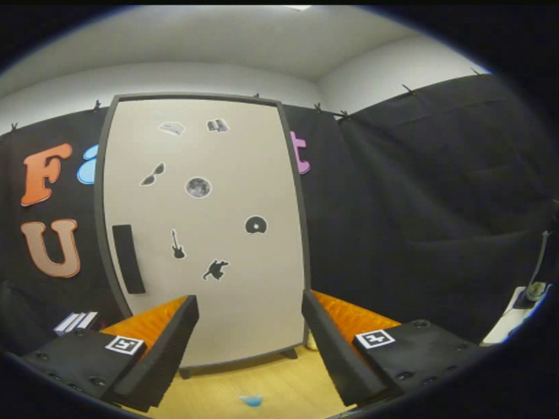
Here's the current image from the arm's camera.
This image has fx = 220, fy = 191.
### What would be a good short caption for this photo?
Robot gripper facing a sticker-covered cabinet

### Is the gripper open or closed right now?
The gripper is open, with a wide gap between its two fingers.

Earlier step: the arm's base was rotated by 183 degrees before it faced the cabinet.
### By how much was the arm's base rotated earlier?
183 degrees

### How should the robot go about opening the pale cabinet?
Grip the dark handle on the left side of the door and pull gently.

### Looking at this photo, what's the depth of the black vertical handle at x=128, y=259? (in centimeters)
around 26.5 cm

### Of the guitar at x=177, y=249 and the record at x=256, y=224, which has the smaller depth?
the guitar

